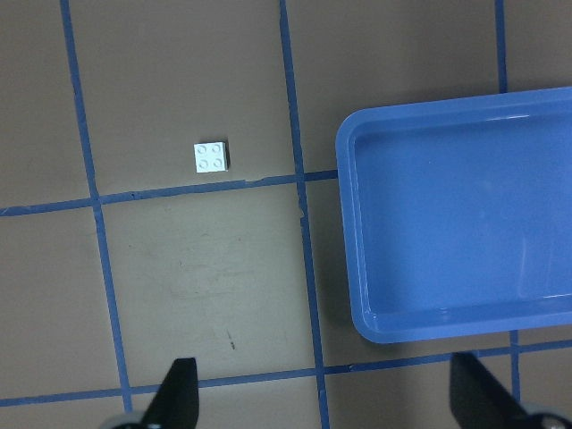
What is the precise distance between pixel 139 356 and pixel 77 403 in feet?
0.335

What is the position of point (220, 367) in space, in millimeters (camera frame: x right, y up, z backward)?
(-84, -186, -509)

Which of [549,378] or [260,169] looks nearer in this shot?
[260,169]

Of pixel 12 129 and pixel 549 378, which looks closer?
pixel 12 129

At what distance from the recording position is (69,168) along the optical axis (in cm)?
48.0

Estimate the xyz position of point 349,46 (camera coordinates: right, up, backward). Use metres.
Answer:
(0.069, 0.191, -0.467)

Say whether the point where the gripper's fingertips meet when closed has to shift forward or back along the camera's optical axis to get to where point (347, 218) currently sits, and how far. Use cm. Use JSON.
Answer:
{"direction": "forward", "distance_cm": 29.9}

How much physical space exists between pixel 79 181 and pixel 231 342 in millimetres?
261

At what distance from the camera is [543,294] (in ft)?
1.637

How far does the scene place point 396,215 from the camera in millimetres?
487

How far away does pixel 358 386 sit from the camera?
513 millimetres

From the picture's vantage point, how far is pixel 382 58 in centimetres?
46.8

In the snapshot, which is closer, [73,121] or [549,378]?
[73,121]

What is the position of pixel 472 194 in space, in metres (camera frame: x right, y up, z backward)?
(0.215, 0.026, -0.485)

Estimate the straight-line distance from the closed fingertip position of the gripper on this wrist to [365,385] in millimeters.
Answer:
393

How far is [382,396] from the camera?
515mm

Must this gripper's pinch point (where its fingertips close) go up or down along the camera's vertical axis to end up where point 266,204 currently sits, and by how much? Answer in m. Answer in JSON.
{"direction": "up", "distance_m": 0.072}

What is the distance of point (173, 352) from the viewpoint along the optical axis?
0.507m

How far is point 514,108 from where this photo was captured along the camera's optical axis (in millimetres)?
457

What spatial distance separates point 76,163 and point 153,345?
0.770 ft

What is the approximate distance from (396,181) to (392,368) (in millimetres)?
230

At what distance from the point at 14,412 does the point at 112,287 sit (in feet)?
0.681

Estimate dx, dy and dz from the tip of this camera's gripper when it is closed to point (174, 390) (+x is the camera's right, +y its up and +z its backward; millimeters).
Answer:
(-46, 6, 38)

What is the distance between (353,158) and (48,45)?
1.204 feet

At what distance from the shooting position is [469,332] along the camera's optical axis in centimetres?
47.5
